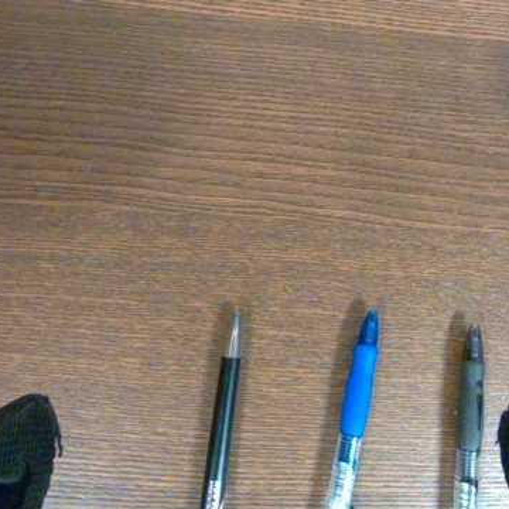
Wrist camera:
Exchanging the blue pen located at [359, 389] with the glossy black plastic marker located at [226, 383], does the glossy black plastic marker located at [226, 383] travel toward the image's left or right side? right
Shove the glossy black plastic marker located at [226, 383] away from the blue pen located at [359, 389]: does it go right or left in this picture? left
